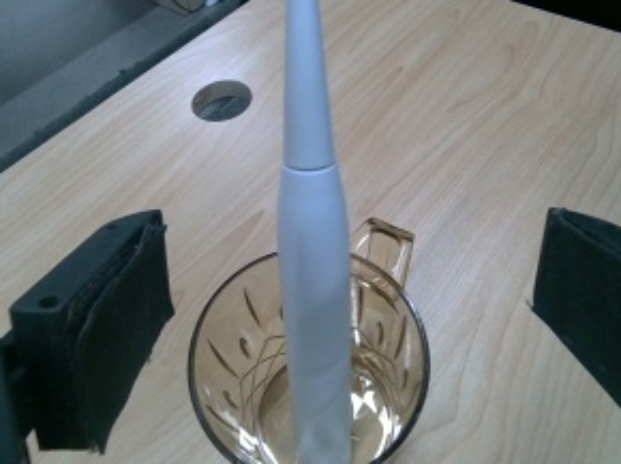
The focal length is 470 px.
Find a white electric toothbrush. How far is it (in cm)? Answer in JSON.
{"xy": [311, 240], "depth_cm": 13.9}
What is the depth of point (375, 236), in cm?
19.0
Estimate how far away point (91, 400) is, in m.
0.07
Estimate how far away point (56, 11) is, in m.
1.65
